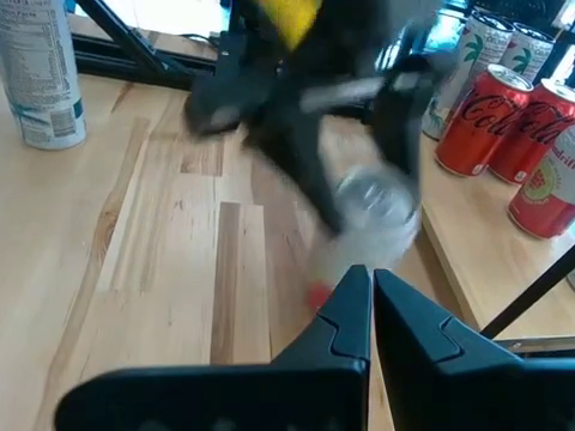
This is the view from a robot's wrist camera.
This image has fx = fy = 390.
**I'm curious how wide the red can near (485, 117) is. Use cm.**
6.0

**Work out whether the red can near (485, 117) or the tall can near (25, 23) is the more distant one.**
red can

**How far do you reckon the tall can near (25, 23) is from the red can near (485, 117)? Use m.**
0.424

